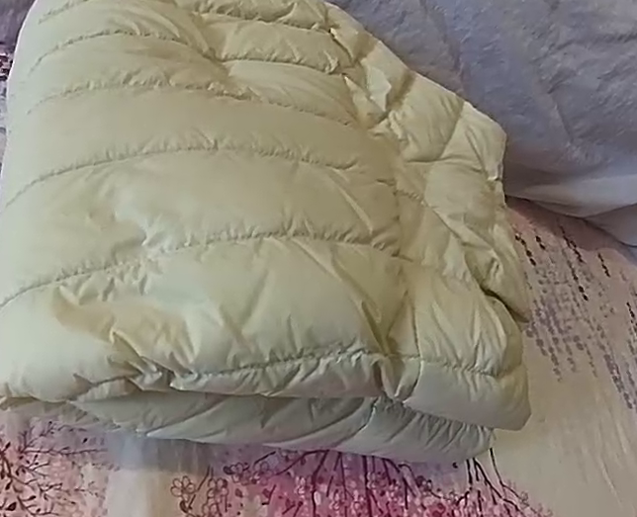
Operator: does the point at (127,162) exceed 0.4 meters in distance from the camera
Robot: No.
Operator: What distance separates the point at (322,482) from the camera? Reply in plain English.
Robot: The distance between the lens and the point at (322,482) is 0.287 meters.
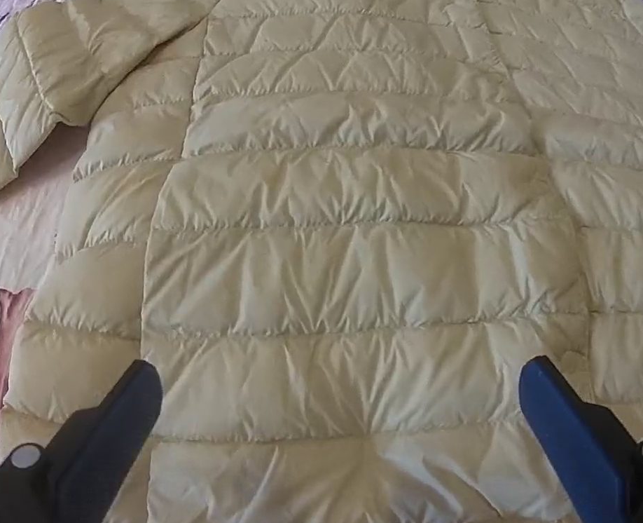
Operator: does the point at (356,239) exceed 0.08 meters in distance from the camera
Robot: Yes.
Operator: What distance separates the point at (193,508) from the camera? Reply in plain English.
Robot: The distance between the lens and the point at (193,508) is 0.151 meters.
